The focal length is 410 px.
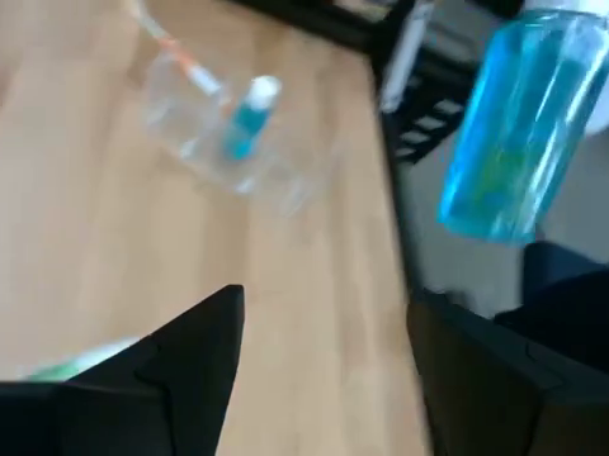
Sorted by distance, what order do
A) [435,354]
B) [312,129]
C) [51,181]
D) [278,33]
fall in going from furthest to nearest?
[278,33] > [312,129] > [51,181] > [435,354]

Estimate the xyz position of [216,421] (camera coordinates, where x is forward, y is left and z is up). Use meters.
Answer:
(0.082, 0.018, -0.039)

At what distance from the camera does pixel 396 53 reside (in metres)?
0.61

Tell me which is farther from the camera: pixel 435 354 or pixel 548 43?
pixel 548 43

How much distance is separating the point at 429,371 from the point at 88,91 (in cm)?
42.2

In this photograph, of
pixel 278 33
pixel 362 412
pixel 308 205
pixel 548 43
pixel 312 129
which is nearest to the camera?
pixel 548 43

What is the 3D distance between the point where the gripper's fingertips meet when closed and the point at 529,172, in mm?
78

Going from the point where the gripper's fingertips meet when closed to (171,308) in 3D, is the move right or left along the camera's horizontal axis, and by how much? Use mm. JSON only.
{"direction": "left", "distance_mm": 117}

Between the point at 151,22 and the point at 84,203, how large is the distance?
0.849 ft

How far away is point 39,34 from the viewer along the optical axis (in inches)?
15.67

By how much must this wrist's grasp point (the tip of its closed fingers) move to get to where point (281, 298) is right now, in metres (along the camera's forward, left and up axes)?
(0.282, 0.028, -0.047)

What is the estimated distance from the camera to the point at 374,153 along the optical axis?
556mm

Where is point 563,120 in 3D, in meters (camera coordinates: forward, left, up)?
(0.125, -0.077, 0.032)

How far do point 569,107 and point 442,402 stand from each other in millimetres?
99

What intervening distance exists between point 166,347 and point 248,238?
338 millimetres

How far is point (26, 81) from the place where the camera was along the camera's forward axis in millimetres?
369

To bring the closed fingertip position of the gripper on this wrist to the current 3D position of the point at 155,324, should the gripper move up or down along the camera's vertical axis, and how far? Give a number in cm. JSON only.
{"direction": "down", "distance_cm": 5.9}

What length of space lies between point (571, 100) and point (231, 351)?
0.407ft

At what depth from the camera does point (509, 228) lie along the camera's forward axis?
137mm

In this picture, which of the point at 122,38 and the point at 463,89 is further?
the point at 463,89

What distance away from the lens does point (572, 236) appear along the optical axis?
2162 mm

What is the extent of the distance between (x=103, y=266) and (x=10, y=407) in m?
0.33

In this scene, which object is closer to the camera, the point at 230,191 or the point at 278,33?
the point at 230,191

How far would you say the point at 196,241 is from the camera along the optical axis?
377mm

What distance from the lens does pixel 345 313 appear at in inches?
16.46

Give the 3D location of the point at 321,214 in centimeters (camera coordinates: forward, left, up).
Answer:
(46.3, -1.8, 1.5)

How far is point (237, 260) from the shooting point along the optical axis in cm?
38.8
